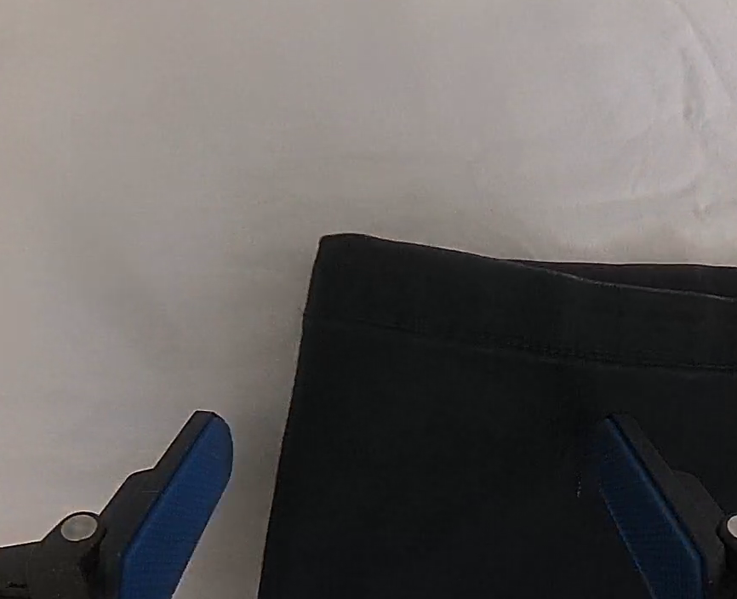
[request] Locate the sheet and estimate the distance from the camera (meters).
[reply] (339, 27), 0.170 m
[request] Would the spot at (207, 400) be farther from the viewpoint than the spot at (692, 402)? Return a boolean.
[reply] true
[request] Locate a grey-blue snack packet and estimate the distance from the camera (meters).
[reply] The camera can't see the grey-blue snack packet from here.
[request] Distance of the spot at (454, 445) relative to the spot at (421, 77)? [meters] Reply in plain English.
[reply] distance from the spot at (421, 77) to the spot at (454, 445) is roughly 0.116 m
